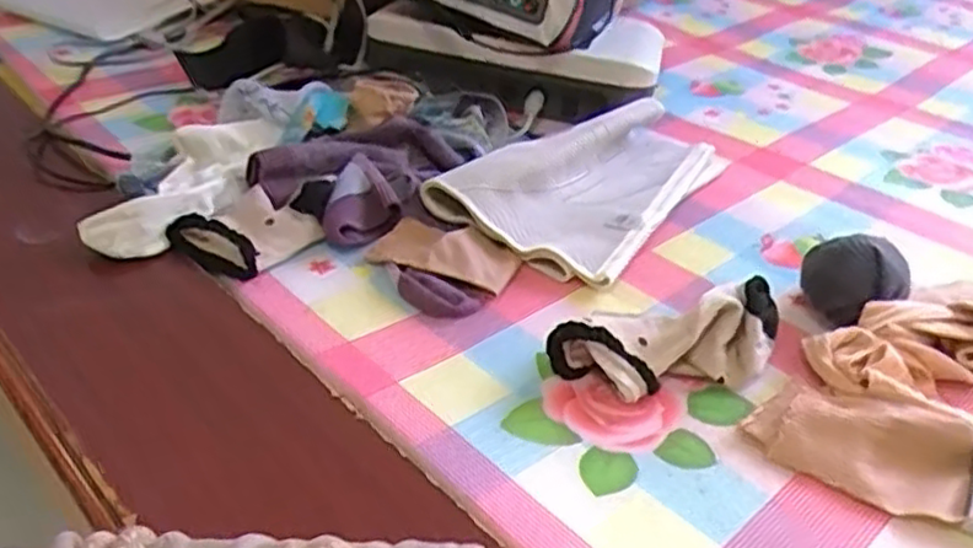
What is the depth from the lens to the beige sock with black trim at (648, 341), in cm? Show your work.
Opposite edges: (551, 370), (778, 317)
Actual size across the view ≈ 14.6 cm
Size in pixels = √((778 − 551)² + (370 − 317)²) = 233 px
Focal length ≈ 820 px
Distance = focal length × actual size / size in pixels = 820 × 14.6 / 233 = 51.4 cm
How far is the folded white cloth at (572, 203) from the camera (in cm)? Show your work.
Opposite edges: (420, 194), (724, 165)
Actual size across the view ≈ 25.9 cm
Size in pixels = √((724 − 420)² + (194 − 165)²) = 305 px
Distance = focal length × actual size / size in pixels = 820 × 25.9 / 305 = 69.6 cm
